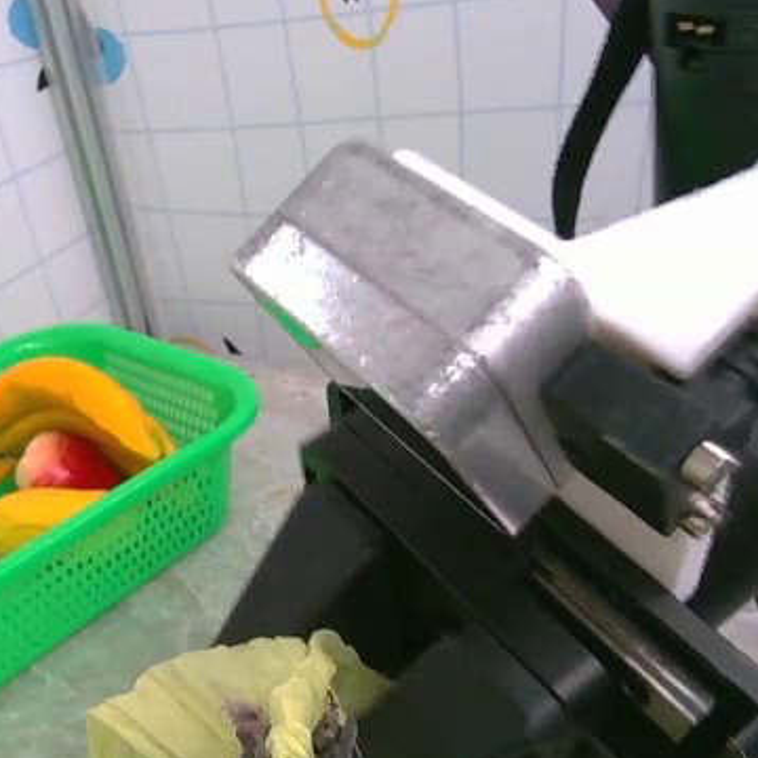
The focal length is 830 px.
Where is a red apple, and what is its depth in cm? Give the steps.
Position in the image: (57, 457)
Endpoints: (20, 459), (110, 462)
Apparent size = √((110 − 20)² + (462 − 459)²) = 90 px
Physical size ≈ 6.4 cm
Depth = focal length × physical size ÷ apparent size = 830 × 6.4 ÷ 90 = 59.0 cm
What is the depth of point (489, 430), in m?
0.09
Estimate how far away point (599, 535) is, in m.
0.14
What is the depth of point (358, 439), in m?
0.16
